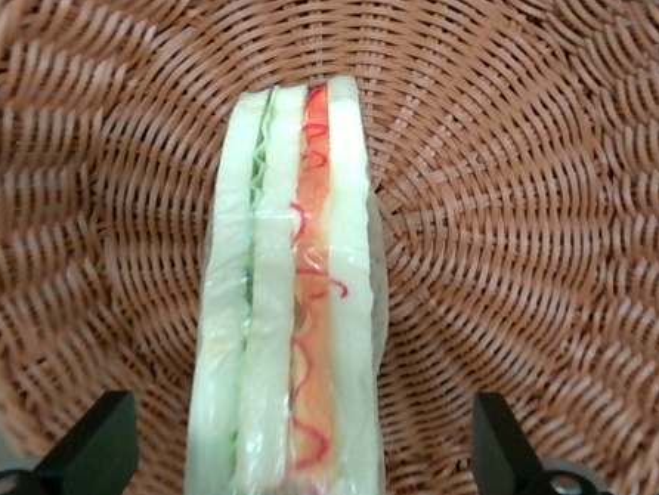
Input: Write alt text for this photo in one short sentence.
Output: A wrapped sandwich with white bread and an orange and red filling lies in a brown wicker basket, with dark gripper fingers at the bottom corners.
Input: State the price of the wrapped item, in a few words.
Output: Can't tell; no price visible.
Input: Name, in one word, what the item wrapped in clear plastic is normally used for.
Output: Eating
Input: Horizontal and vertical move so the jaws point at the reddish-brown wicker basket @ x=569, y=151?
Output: I'd say 10.1 centimeters to the right and 6.7 centimeters up.
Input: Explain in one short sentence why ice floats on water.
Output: Ice floats because it is less dense than liquid water.
